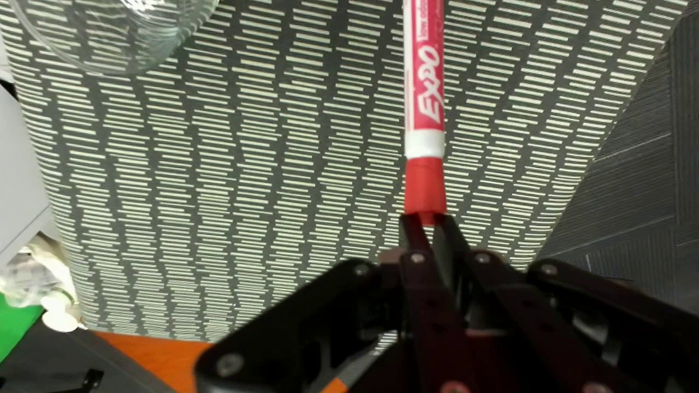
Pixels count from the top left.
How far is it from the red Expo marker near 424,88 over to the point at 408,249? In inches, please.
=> 3.1 inches
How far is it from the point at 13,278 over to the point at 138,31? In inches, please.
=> 38.5 inches
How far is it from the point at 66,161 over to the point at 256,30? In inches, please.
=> 7.6 inches
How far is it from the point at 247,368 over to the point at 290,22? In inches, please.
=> 9.9 inches
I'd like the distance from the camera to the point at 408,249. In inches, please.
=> 5.4 inches
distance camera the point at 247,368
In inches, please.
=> 3.3 inches
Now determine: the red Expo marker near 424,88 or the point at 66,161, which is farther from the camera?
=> the point at 66,161
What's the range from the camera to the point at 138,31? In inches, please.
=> 10.7 inches
